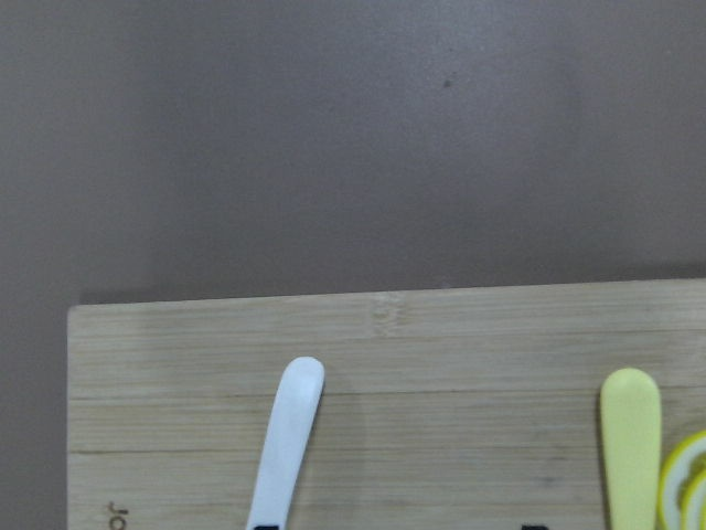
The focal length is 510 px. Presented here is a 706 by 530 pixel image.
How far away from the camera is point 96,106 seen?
253 mm

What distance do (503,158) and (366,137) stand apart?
6.3 centimetres

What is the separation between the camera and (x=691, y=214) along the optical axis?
0.729 ft

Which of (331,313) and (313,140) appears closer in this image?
(331,313)

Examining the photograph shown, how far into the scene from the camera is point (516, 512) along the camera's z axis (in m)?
0.202

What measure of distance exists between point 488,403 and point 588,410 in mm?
39

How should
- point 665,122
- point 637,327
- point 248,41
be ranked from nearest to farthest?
point 637,327 < point 665,122 < point 248,41

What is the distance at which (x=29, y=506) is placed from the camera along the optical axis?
0.238 meters

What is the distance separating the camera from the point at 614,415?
0.642ft

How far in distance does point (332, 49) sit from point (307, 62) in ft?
0.045

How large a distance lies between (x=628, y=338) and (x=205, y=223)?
19.1 cm

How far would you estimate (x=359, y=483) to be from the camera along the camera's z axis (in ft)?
0.686

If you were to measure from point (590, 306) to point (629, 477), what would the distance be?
66mm

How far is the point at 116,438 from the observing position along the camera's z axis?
22.0cm

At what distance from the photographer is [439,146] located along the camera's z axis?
235mm

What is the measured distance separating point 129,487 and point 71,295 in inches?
3.70

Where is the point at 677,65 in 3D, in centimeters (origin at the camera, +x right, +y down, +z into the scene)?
(14.5, -8.9, 22.8)

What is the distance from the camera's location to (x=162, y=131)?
0.814 feet

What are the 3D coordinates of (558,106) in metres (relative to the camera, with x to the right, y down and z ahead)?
(0.093, -0.071, 0.231)

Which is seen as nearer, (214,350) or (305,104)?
(214,350)

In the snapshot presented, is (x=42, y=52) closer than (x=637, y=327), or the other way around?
(x=637, y=327)

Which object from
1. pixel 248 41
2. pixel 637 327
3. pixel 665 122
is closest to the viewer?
pixel 637 327

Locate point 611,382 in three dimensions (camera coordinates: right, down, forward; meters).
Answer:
(0.099, 0.046, 0.197)
